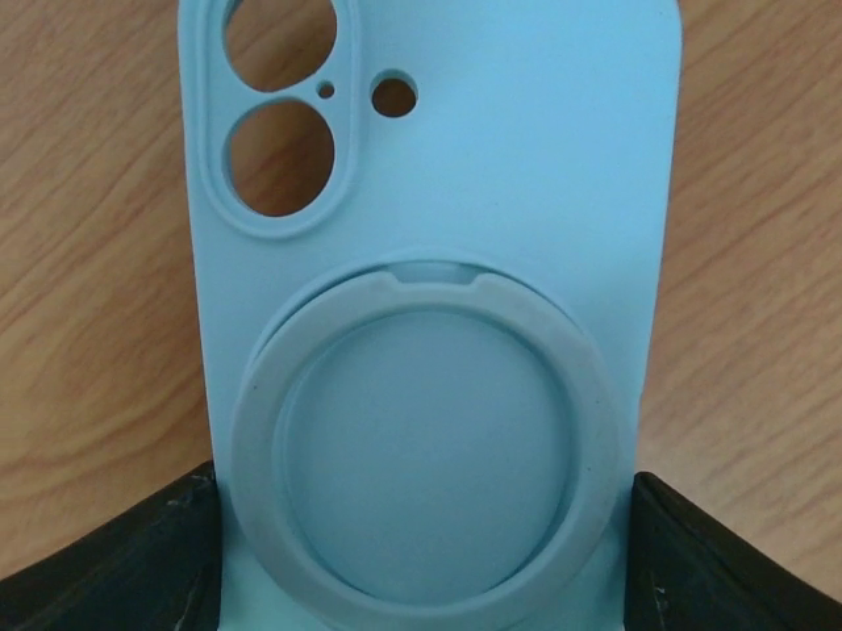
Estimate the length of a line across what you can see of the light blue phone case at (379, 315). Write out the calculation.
Actual size ≈ 7.0 cm
Edges: (200, 315), (651, 315)
Size in pixels = 651 - 200 = 451 px
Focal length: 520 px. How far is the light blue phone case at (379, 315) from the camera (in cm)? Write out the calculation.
Distance from the camera = focal length × actual size / size in pixels = 520 × 7.0 / 451 = 8.1 cm
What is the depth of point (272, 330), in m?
0.08
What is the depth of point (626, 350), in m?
0.08
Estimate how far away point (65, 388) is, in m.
0.10
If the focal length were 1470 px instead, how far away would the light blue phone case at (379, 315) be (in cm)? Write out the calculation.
Distance from the camera = focal length × actual size / size in pixels = 1470 × 7.0 / 451 = 22.8 cm
